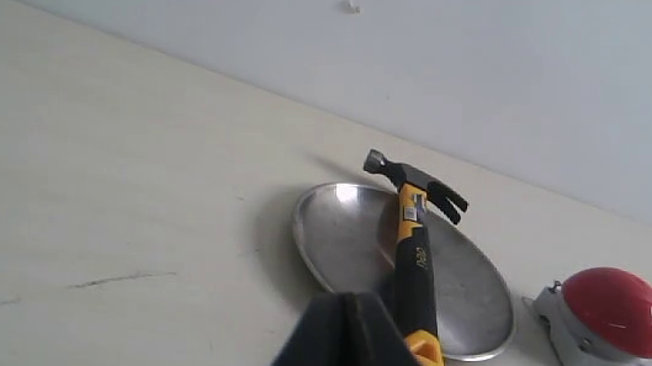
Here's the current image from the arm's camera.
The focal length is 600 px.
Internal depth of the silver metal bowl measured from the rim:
14 mm
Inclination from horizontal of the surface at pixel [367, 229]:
7 degrees
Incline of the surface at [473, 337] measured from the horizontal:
16 degrees
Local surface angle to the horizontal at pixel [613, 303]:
39 degrees
